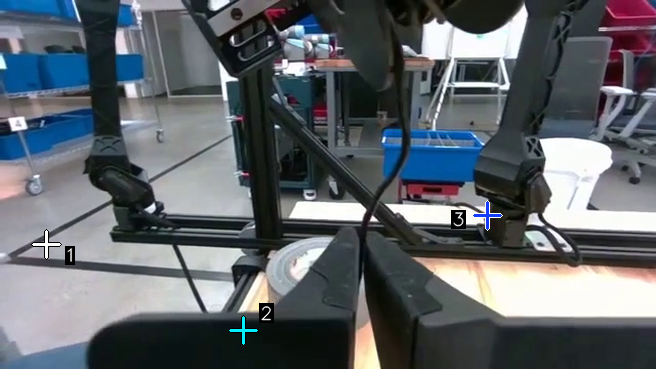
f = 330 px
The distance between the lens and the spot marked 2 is 0.1ft.
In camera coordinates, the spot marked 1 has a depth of 6.6ft.
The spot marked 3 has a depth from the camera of 1.6ft.
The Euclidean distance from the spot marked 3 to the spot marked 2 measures 1.7ft.
